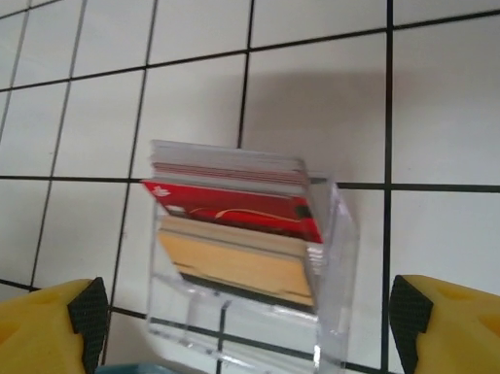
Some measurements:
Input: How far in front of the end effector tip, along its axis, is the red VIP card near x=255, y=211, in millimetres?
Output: 82 mm.
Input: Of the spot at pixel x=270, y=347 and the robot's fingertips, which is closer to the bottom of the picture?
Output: The spot at pixel x=270, y=347.
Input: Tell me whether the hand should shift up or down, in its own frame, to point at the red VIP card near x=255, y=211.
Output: Down.
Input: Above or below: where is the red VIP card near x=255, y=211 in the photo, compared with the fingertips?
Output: Above.
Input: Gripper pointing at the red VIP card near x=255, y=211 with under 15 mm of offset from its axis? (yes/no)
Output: No.
